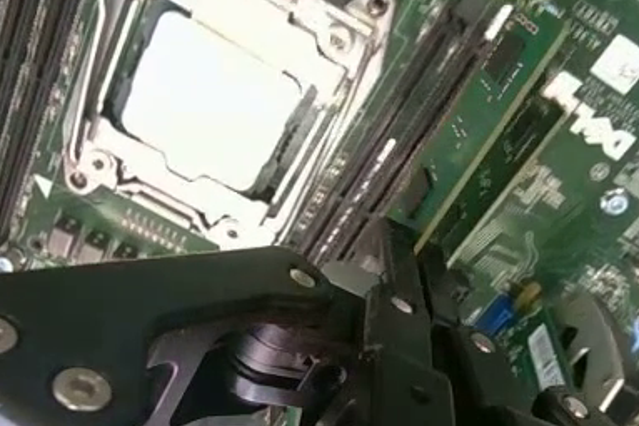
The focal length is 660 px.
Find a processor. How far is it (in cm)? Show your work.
Pixel: (211, 97)
Edges: (136, 67), (275, 147)
Apparent size = sqrt((275 - 136)**2 + (147 - 67)**2) = 160 px
Real size ~ 4.5 cm
Distance from the camera = focal length * real size / apparent size = 660 * 4.5 / 160 = 18.6 cm
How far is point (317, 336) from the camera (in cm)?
11.9
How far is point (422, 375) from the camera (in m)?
0.102
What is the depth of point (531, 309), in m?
0.208
